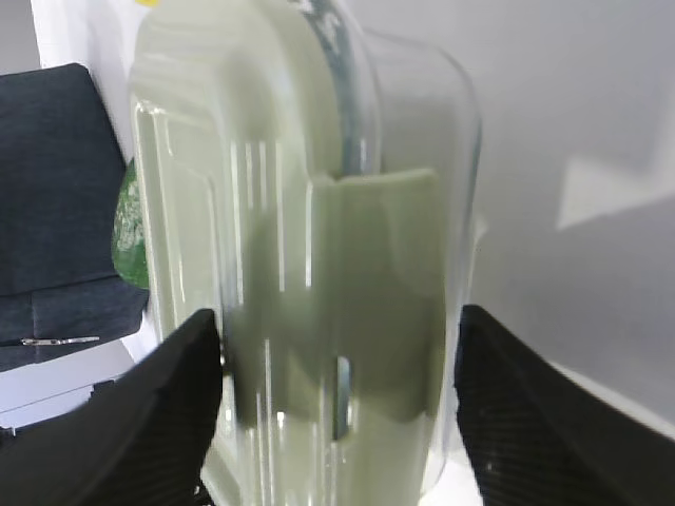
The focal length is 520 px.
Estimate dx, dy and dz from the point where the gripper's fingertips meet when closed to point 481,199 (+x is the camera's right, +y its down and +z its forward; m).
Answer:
(0.035, -0.034, 0.003)

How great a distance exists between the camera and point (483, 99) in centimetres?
11.8

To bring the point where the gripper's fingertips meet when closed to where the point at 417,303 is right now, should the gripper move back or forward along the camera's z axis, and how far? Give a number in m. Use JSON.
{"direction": "back", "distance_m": 0.026}

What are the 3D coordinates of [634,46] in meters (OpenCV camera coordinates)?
(0.051, -0.032, 0.090)

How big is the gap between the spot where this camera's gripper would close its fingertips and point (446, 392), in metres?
0.04

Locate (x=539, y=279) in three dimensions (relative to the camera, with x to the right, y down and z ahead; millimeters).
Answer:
(44, 10, 115)

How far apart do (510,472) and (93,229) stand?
36.5cm

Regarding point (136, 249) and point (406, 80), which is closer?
point (406, 80)

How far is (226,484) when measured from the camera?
139mm

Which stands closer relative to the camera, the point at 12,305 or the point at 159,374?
the point at 159,374

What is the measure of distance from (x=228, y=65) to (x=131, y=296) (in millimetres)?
355

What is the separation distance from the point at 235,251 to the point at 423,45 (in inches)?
2.80

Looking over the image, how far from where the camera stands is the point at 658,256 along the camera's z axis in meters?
0.09

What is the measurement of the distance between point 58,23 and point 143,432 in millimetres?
652

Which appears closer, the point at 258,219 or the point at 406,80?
the point at 258,219

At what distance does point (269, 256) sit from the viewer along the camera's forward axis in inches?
3.74

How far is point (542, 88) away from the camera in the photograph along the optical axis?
4.15 inches

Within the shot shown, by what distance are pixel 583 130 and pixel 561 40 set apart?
1.8 centimetres

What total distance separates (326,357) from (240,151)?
0.04 meters

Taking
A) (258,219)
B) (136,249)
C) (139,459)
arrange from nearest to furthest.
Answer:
(139,459)
(258,219)
(136,249)

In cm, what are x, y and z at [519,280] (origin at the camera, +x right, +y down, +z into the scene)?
(4.1, 1.1, 12.0)

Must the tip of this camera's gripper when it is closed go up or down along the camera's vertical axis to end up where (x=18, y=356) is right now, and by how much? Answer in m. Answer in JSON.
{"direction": "down", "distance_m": 0.067}

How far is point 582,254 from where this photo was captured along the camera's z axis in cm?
10.5

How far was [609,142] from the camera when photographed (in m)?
0.10

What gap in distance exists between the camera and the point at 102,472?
6.2cm

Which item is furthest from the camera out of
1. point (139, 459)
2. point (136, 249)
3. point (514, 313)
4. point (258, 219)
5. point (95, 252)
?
point (95, 252)

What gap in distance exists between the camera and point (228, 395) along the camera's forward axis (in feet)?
0.39
